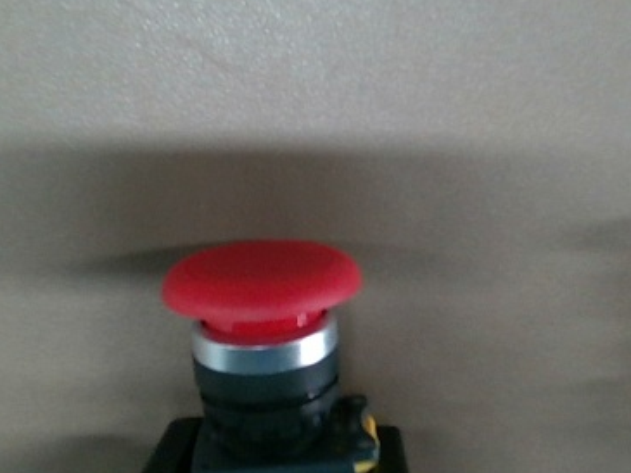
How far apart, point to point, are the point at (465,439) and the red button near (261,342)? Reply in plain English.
Somewhere around 6.6 cm.

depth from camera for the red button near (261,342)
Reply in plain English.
Around 12.5 cm.

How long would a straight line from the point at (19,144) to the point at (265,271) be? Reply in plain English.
The distance is about 6.1 cm.

